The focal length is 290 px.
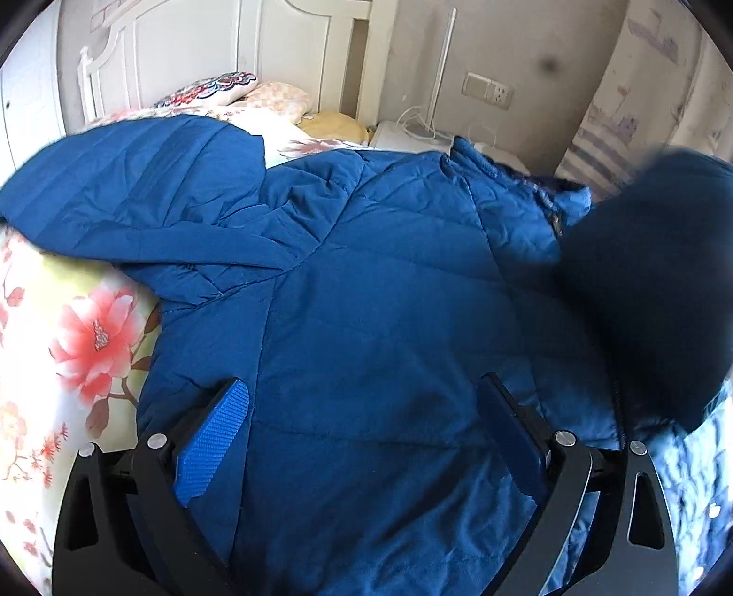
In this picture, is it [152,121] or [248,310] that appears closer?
[248,310]

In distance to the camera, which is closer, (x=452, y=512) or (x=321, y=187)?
(x=452, y=512)

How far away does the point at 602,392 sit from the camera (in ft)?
0.422

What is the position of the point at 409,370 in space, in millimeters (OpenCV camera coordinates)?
(20, 33, 128)

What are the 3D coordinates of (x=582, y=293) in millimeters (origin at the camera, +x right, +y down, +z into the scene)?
(154, -4, 165)

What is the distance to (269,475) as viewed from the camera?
8.8 centimetres

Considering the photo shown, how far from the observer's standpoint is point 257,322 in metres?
0.126

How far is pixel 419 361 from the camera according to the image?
0.433 feet

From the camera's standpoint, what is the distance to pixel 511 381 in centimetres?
13.2

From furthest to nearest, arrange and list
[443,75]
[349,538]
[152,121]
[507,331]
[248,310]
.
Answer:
1. [443,75]
2. [152,121]
3. [507,331]
4. [248,310]
5. [349,538]

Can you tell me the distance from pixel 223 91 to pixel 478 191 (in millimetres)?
741

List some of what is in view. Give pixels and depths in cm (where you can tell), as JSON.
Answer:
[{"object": "white headboard", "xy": [251, 51]}, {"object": "floral bed cover", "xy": [72, 328]}, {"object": "curtain", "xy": [645, 98]}, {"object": "blue quilted jacket", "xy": [373, 290], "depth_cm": 15.4}, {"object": "socket", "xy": [488, 91], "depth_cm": 74.8}]

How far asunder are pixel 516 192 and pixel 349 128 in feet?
2.222

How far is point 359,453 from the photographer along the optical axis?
100 mm

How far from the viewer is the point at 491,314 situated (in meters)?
0.159

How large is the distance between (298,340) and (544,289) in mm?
169

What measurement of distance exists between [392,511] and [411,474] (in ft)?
0.056

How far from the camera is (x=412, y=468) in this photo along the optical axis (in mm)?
98
